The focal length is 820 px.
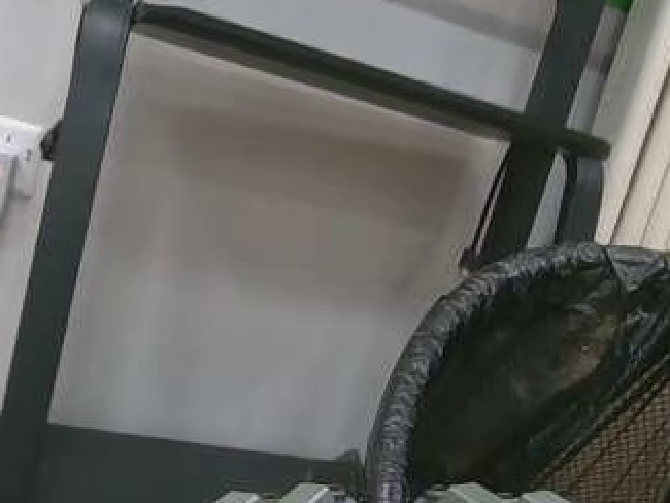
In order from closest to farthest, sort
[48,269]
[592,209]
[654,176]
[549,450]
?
[549,450]
[48,269]
[592,209]
[654,176]

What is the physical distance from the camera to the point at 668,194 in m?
1.008

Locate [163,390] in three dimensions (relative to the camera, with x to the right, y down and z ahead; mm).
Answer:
(-225, 184, 1062)

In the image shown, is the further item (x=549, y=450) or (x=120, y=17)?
(x=120, y=17)

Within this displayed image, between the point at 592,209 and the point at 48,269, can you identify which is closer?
the point at 48,269

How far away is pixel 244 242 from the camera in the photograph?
104.7 centimetres

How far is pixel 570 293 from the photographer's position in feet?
0.827

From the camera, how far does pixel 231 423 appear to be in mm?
1096

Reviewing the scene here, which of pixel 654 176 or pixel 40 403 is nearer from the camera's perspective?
pixel 40 403

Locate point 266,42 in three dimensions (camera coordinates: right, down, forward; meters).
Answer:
(-0.057, -0.177, 0.698)

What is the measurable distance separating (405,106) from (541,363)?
0.614 m

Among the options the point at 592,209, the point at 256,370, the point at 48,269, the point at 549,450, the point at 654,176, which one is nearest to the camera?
the point at 549,450

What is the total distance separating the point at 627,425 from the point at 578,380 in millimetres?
24

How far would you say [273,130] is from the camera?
1.025 meters

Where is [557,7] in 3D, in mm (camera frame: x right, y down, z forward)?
(267, -292, 986)

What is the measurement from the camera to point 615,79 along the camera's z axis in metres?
1.050

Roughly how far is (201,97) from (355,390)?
448mm

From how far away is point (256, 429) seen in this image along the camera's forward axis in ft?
3.629

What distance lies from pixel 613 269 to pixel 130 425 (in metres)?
0.908

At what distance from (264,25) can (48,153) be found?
0.321m

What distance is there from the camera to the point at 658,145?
3.270 ft

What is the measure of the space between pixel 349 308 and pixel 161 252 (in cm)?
26.1

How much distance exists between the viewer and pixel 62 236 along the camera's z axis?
2.334 feet
